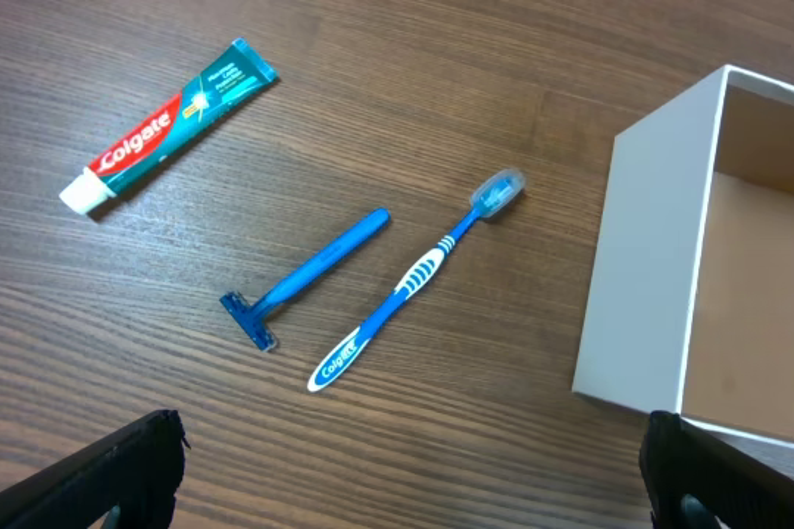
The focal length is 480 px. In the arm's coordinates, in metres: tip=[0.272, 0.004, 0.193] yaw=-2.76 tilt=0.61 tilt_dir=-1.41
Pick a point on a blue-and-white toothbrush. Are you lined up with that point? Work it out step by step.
Blue-and-white toothbrush: pixel (500, 188)
Where the gripper would land if lowered vertically: (363, 364)
Gap right in the picture: about 0.083 m
Gap up in the picture: about 0.110 m
Picture right, in the arm's axes = (cos(yaw), sin(yaw)) = (cos(-2.76), sin(-2.76)) = (-0.928, -0.372)
Picture up, in the arm's axes = (-sin(yaw), cos(yaw)) = (0.372, -0.928)
Move = gap right * picture right + gap up * picture up = 0.083 * (-0.928, -0.372) + 0.110 * (0.372, -0.928) = (-0.036, -0.133) m
Goal = tip + move = (0.272, 0.004) + (-0.036, -0.133) = (0.236, -0.129) m
Length of the move = sqrt((-0.036)^2 + (-0.133)^2) = 0.138 m
Lined up (within 0.02 m)? 0.138 >= 0.02, so no
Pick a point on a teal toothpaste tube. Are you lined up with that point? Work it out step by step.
Teal toothpaste tube: pixel (240, 74)
Where the gripper would land if lowered vertically: (363, 364)
Gap right in the picture: about -0.081 m
Gap up in the picture: about 0.179 m
Picture right, in the arm's axes = (cos(yaw), sin(yaw)) = (cos(-2.76), sin(-2.76)) = (-0.928, -0.372)
Picture up, in the arm's axes = (-sin(yaw), cos(yaw)) = (0.372, -0.928)
Move = gap right * picture right + gap up * picture up = -0.081 * (-0.928, -0.372) + 0.179 * (0.372, -0.928) = (0.142, -0.136) m
Goal = tip + move = (0.272, 0.004) + (0.142, -0.136) = (0.414, -0.132) m
Length of the move = sqrt(0.142^2 + (-0.136)^2) = 0.197 m
Lined up (within 0.02 m)? 0.197 >= 0.02, so no
